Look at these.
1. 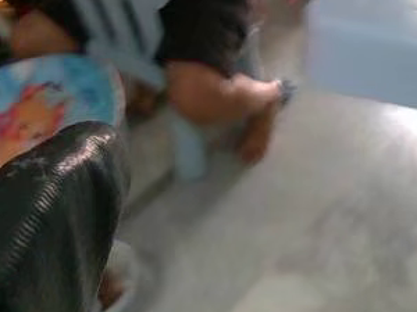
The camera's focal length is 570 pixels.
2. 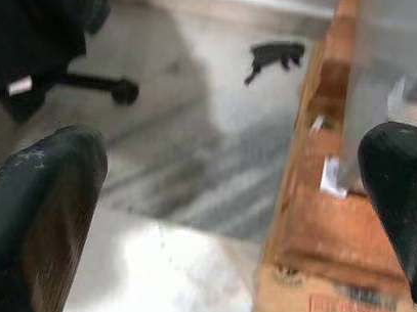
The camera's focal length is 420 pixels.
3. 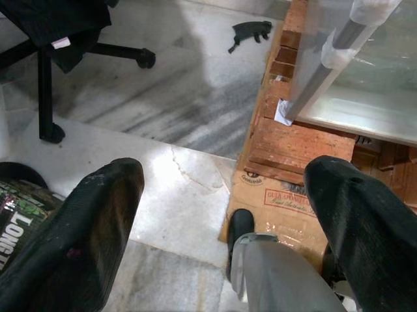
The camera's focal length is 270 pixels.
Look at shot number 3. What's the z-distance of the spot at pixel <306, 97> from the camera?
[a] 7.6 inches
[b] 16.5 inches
[b]
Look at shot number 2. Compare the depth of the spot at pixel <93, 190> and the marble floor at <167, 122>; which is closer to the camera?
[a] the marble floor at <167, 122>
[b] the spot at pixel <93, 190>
[b]
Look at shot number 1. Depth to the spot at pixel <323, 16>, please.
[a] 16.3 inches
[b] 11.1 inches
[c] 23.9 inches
[b]
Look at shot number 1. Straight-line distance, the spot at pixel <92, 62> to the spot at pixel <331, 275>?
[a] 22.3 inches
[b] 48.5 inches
[a]
